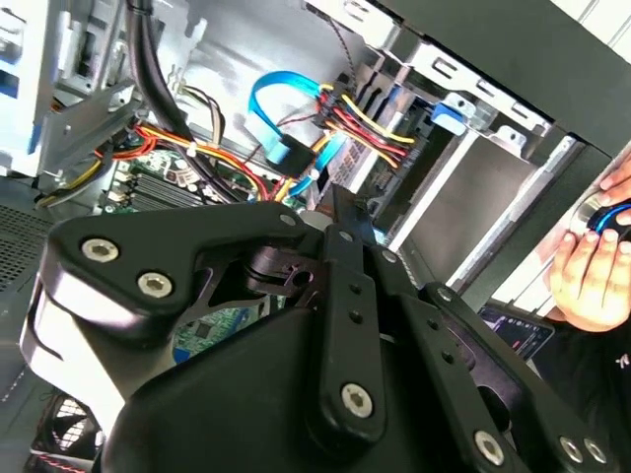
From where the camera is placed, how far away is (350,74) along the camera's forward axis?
328mm

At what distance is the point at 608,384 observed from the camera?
512mm

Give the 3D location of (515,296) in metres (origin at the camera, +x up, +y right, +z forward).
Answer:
(-0.076, 0.245, 0.474)

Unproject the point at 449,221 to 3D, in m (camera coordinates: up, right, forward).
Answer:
(0.010, 0.103, 0.298)

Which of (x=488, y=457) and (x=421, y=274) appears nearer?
(x=488, y=457)

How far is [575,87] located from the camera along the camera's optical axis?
0.178m

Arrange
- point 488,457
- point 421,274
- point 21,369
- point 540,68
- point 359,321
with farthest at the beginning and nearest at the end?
point 21,369
point 421,274
point 540,68
point 359,321
point 488,457

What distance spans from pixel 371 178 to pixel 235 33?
18.1cm

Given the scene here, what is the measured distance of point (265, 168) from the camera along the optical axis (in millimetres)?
362

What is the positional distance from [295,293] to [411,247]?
23.3 cm

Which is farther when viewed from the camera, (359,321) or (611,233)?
(611,233)

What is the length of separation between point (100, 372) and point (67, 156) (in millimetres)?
188

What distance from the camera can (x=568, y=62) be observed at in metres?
0.172

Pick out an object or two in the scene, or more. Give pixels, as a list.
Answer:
- light-blue flat data cable (286, 78)

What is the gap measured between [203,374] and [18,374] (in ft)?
1.213

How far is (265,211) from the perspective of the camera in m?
0.112

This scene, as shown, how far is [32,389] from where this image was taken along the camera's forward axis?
349mm

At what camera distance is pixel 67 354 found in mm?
70
